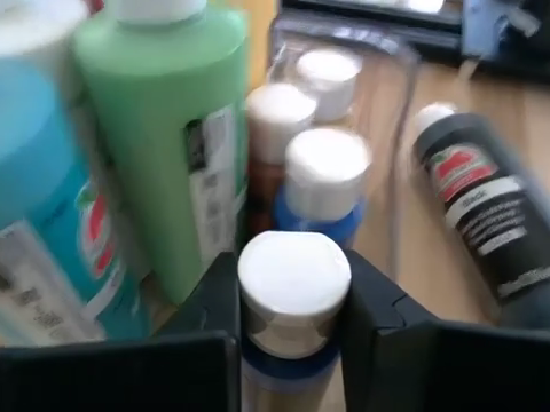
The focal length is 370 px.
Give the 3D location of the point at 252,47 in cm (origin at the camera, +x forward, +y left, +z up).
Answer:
(13.6, 0.8, 5.8)

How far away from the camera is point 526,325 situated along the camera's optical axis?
0.172 meters

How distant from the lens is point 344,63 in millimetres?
165

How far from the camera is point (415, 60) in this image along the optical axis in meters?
0.375

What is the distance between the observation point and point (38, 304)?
0.091 meters

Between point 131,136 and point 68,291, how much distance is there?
0.046 metres

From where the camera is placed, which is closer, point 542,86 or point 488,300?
point 488,300

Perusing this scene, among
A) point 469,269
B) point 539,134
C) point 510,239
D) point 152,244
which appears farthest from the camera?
point 539,134

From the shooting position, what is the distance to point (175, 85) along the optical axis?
0.092 meters

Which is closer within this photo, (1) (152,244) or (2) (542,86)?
(1) (152,244)

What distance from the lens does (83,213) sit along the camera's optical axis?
9.3 cm

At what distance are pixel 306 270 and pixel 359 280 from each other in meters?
0.012

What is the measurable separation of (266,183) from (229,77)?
0.055 metres

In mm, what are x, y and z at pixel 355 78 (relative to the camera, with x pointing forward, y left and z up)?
(166, -35, 56)

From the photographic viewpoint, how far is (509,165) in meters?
0.208

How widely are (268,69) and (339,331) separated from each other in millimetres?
108

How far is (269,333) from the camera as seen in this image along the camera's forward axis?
83 millimetres

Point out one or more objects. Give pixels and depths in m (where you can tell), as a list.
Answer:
- small blue bottle (295, 286): 0.083 m
- clear tray (380, 80)
